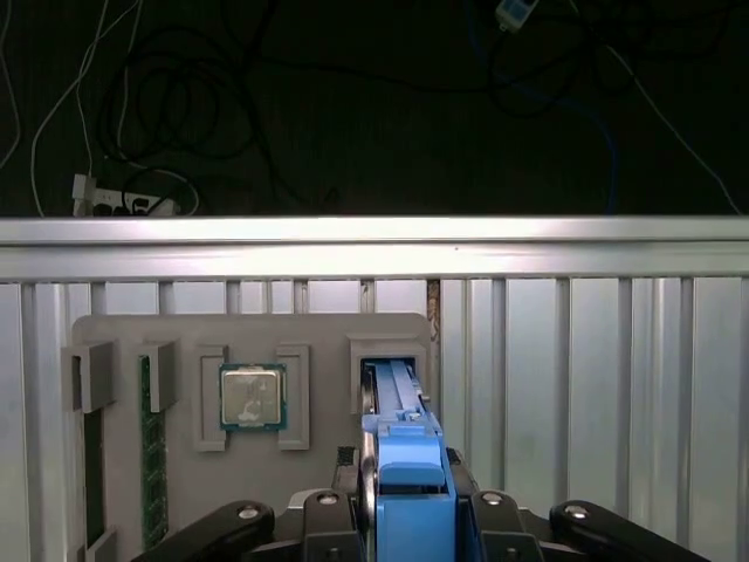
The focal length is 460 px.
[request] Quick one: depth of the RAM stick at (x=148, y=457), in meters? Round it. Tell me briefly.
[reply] From the lens, the RAM stick at (x=148, y=457) is about 0.24 m away.
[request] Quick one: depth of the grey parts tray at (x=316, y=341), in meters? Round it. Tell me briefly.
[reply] From the lens, the grey parts tray at (x=316, y=341) is about 0.27 m away.
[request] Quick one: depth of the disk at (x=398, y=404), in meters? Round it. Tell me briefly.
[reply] From the lens, the disk at (x=398, y=404) is about 0.17 m away.
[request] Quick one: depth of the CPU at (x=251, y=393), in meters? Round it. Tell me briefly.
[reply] From the lens, the CPU at (x=251, y=393) is about 0.25 m away.
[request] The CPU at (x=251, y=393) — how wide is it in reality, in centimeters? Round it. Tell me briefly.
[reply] The true width of the CPU at (x=251, y=393) is 4 cm.
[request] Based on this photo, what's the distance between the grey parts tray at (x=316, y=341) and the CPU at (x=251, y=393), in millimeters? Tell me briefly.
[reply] The distance from the grey parts tray at (x=316, y=341) to the CPU at (x=251, y=393) is 46 mm.
